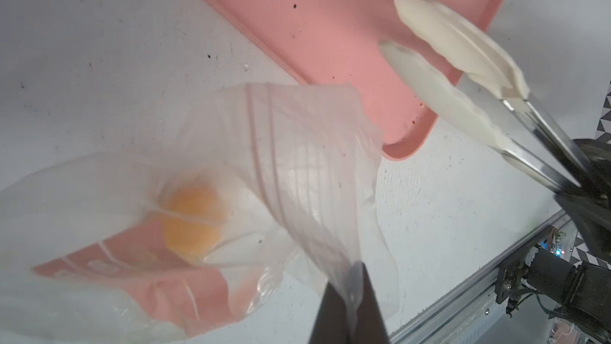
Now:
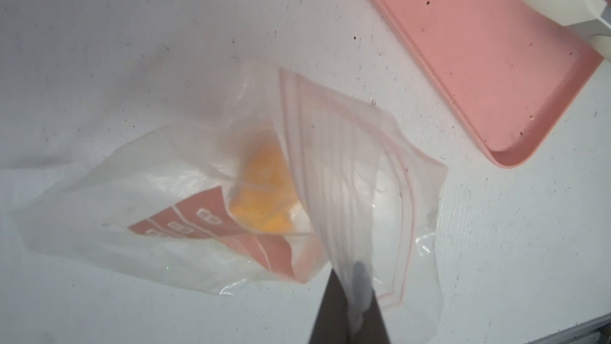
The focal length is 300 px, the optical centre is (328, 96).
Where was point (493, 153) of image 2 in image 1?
[387, 148]
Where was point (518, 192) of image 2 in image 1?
[416, 175]
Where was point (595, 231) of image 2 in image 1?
[487, 189]
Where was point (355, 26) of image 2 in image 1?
[208, 44]
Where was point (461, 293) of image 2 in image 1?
[374, 281]
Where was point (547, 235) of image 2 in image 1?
[446, 205]
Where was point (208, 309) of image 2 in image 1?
out of view
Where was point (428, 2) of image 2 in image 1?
[295, 6]
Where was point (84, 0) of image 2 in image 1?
out of view
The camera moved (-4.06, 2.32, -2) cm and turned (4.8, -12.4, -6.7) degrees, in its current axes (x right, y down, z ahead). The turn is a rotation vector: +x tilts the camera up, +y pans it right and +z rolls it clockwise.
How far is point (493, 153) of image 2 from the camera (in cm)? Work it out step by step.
In image 1: (387, 148)
Lens distortion: small
Without the rotation = (387, 148) rotated by (-4.8, 12.4, 6.7) degrees = (452, 190)
Disparity in x = 452 - 493 = -41 px
Pixels from centre = 452 - 328 = 124 px
Depth = (focal length × move right - pixels from centre × move ahead) / disparity = (300 × (-4.06) - 124 × (-2)) / (-41) = (-1218 - (-248)) / (-41) = -970 / (-41) = 23.7 cm
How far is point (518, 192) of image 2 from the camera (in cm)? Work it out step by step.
In image 1: (416, 175)
Lens distortion: small, but non-square pixels can throw off triangulation
Estimated depth ≈ 27.0 cm
